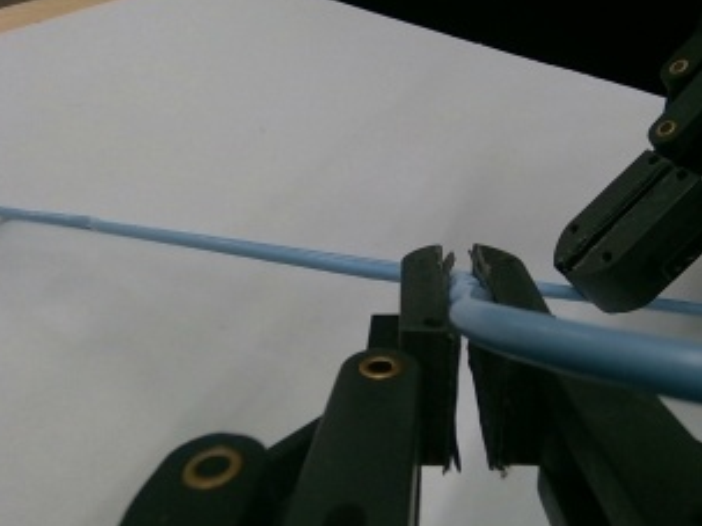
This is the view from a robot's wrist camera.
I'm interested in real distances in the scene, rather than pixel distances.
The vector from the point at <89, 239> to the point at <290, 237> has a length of 3 inches.
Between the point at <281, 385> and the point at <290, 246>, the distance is 3 inches.
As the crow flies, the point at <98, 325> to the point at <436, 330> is 7 inches.
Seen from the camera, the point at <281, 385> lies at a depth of 7 inches.
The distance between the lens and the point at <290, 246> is 9 inches.
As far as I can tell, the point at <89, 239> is 9 inches from the camera.
